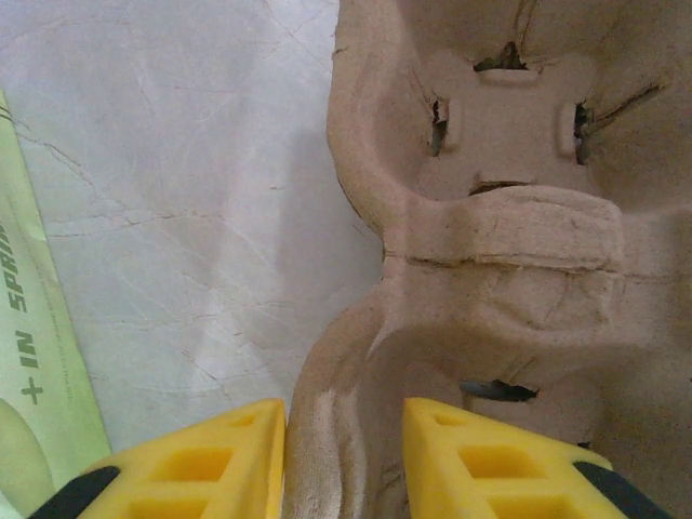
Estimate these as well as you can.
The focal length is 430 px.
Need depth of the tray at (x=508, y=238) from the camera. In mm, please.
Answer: 93
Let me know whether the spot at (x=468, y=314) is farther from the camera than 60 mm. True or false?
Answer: True.
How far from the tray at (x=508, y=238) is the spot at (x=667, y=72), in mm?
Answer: 65
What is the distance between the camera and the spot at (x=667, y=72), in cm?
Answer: 10.7
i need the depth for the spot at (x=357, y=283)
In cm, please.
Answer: 15.7
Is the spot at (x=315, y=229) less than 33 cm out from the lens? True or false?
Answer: True.
